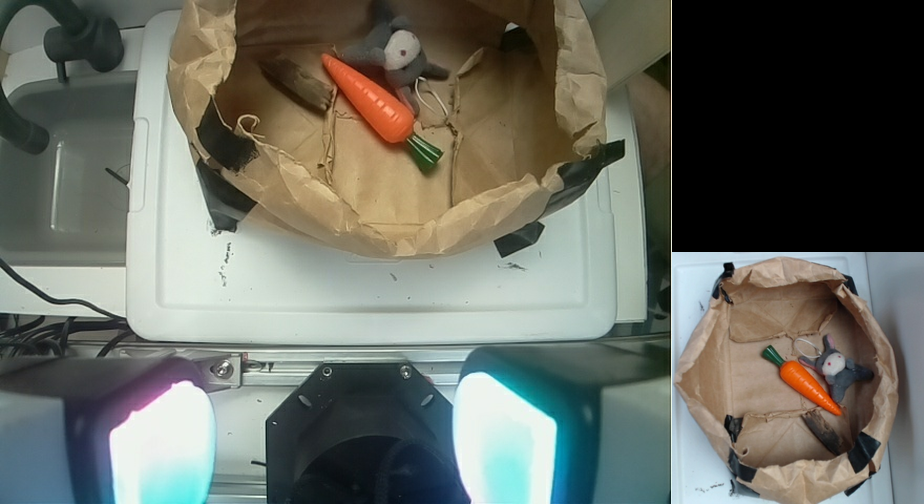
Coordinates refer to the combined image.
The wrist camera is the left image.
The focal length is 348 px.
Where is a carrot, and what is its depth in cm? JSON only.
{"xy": [370, 101], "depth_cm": 26.9}
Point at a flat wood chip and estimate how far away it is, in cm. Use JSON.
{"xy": [295, 82], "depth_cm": 27.1}
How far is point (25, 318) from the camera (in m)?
0.295
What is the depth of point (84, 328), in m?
0.291
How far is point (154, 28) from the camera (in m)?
0.299
